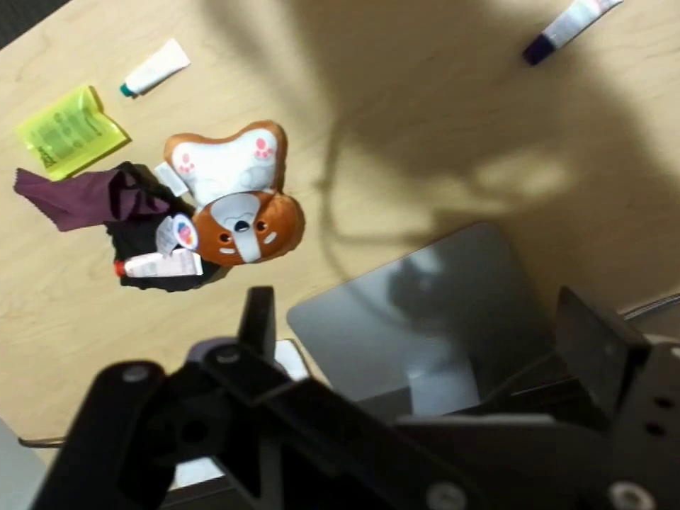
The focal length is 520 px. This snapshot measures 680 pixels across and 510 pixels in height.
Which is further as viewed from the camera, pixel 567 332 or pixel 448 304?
pixel 448 304

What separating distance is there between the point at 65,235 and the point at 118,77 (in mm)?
189

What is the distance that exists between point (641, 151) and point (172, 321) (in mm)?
502

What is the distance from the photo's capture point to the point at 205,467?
677mm

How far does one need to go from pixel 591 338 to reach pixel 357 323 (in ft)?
1.396

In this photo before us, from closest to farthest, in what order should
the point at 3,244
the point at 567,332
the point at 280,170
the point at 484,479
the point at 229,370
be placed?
1. the point at 484,479
2. the point at 229,370
3. the point at 567,332
4. the point at 280,170
5. the point at 3,244

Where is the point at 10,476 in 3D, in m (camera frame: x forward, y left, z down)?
(1.357, 0.880, 0.592)

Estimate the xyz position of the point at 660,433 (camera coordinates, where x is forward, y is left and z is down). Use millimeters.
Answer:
(87, -52, 29)

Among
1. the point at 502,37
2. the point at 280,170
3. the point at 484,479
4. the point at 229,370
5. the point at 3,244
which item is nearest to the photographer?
the point at 484,479

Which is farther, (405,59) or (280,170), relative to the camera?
(280,170)

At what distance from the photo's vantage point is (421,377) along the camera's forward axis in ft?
1.891

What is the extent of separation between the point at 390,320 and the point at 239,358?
1.479ft

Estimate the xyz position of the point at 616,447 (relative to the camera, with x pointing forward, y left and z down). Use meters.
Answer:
(0.081, -0.042, 0.029)

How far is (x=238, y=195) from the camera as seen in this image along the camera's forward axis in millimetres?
448

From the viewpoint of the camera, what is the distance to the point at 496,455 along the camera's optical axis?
3.52 inches

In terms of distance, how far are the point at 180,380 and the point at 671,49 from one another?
471 mm

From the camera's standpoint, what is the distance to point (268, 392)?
97 mm

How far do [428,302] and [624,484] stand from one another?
0.470 metres

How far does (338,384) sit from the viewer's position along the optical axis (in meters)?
0.603

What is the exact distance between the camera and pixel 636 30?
420 millimetres

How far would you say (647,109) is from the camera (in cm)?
44.5

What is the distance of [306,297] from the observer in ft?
1.843

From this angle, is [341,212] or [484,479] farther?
[341,212]
